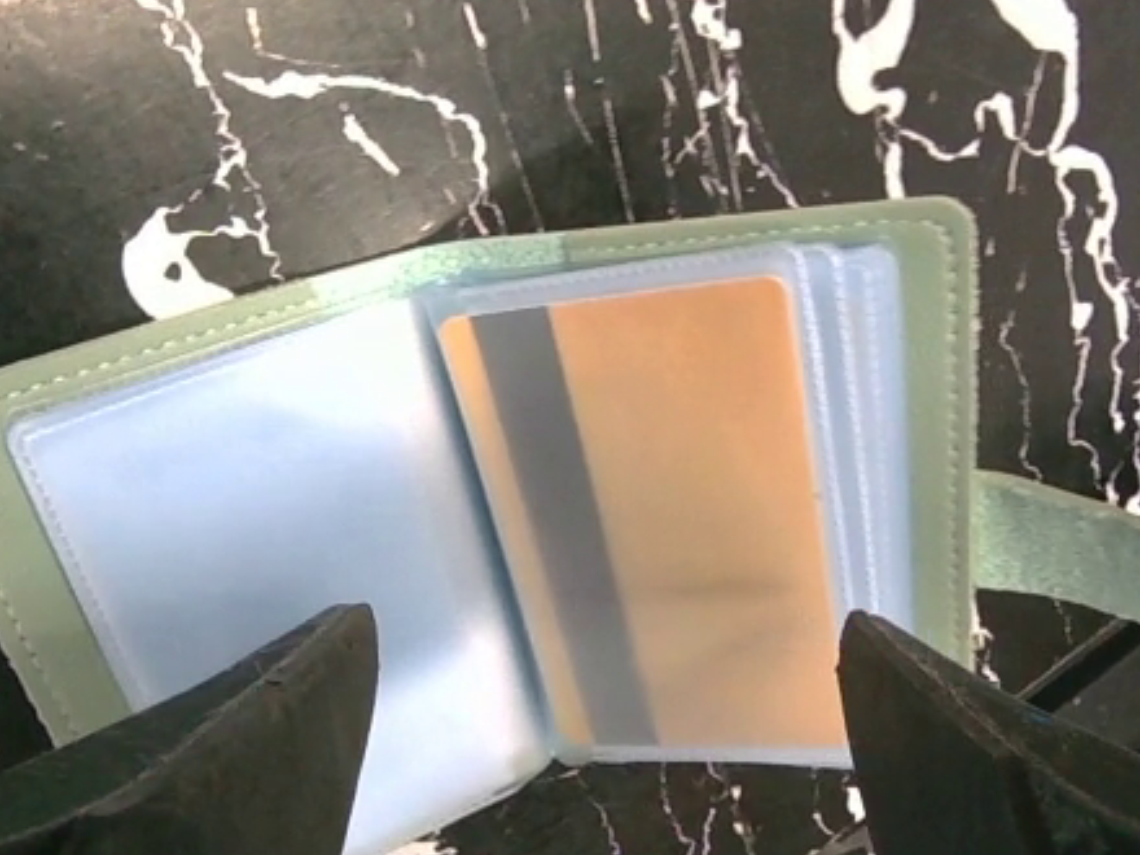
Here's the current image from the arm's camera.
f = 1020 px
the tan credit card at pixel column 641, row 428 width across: 5.5 cm
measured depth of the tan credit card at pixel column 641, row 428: 15.8 cm
